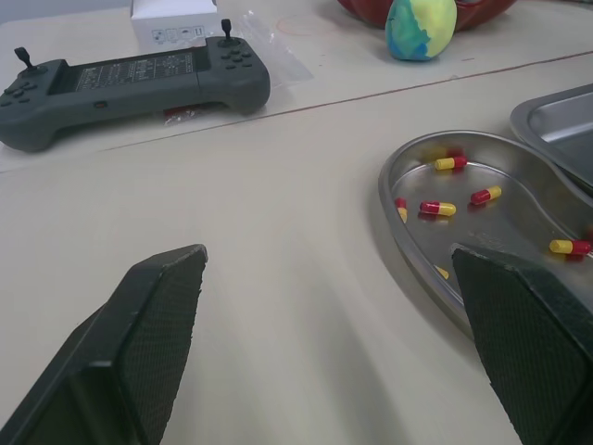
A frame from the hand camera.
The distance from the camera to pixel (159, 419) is 0.070 m.
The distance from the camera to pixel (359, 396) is 0.144 m.
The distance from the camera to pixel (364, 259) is 0.194 m.
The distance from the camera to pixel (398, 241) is 0.182 m.
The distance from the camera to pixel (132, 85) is 0.283 m.
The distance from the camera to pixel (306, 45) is 0.422 m.
